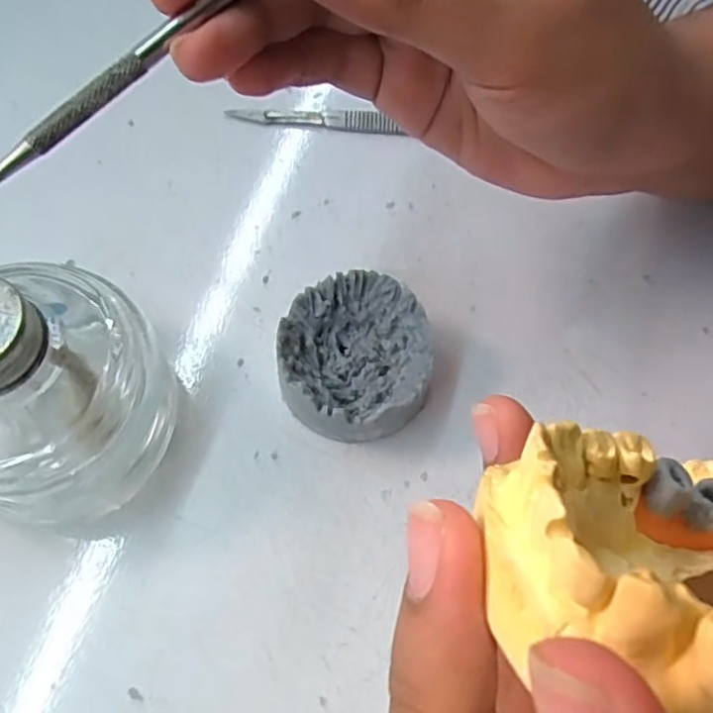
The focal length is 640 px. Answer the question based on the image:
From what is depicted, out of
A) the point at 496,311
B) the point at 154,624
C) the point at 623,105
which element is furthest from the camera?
the point at 496,311

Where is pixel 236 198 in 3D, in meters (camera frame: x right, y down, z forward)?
(-0.048, -0.064, 0.259)

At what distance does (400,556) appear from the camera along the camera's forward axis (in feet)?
0.669

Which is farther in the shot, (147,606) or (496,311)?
(496,311)

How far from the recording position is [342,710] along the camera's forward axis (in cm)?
18.7

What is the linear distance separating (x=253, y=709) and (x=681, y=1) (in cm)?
33.3

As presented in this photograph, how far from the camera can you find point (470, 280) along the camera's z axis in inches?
9.78

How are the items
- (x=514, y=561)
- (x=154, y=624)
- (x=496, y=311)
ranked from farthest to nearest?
(x=496, y=311), (x=154, y=624), (x=514, y=561)

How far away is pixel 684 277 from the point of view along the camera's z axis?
9.89 inches

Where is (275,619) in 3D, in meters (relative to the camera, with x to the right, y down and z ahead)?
(-0.025, 0.080, 0.196)

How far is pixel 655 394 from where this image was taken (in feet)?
0.761

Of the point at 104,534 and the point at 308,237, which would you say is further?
the point at 308,237

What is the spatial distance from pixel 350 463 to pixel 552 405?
75 mm

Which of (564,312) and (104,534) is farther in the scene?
(564,312)

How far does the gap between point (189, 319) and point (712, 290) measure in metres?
0.199

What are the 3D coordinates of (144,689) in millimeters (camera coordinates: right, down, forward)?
(-62, 97, 186)

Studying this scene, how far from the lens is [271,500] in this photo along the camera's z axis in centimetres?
21.0

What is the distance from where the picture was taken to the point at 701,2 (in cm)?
28.2

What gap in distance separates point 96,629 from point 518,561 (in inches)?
6.40

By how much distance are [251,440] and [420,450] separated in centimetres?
5.8

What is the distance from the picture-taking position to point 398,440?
8.69 inches

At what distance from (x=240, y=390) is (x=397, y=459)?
0.196 ft

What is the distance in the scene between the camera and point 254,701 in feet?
0.613
